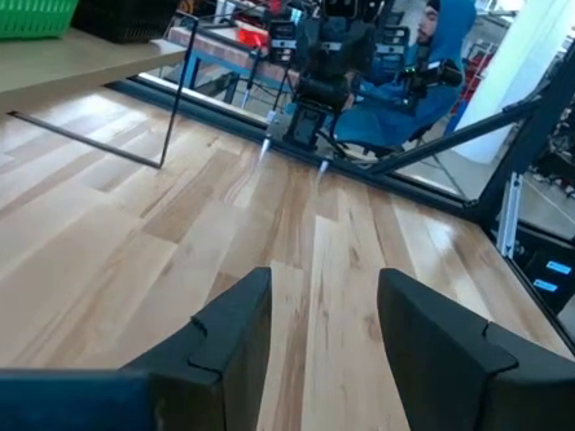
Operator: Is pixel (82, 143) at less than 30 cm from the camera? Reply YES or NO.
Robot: NO
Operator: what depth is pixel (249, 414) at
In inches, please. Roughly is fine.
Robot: Around 3 in
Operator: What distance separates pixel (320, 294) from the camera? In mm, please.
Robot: Around 409 mm
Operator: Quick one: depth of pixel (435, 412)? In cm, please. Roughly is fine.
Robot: Around 7 cm
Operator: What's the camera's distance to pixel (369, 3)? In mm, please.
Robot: Around 572 mm
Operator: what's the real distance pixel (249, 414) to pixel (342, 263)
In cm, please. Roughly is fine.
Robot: Around 41 cm
